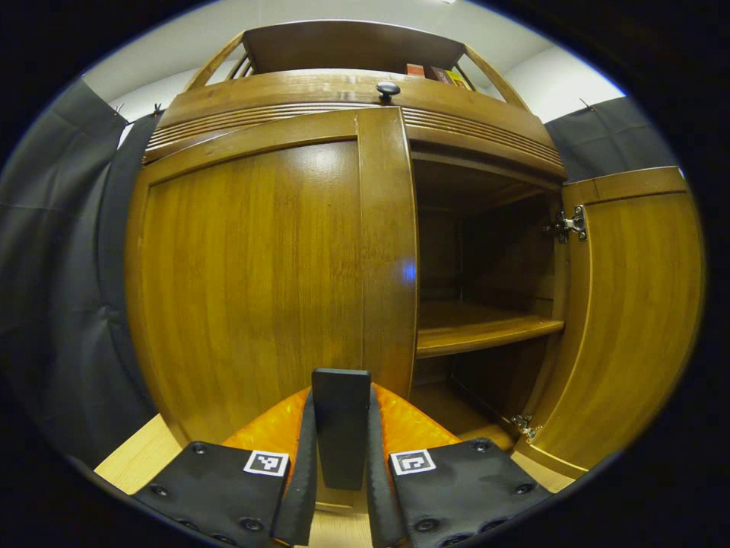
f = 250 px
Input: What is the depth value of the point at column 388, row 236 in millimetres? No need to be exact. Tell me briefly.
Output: 149 millimeters from the camera.
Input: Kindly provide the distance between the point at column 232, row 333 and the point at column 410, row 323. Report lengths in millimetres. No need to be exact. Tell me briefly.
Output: Best guess: 128 millimeters.
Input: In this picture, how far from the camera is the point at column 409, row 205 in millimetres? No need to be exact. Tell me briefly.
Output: Depth: 146 millimeters.
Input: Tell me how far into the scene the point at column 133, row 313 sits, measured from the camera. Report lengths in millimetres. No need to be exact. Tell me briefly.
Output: I'd say 159 millimeters.
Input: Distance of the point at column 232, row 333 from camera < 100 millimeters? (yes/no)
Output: No.
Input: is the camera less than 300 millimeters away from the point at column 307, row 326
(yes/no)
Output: Yes.
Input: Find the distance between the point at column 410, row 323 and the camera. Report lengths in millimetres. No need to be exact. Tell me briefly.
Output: Roughly 149 millimeters from the viewpoint.
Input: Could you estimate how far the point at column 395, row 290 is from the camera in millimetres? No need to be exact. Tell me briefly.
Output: Somewhere near 150 millimeters.
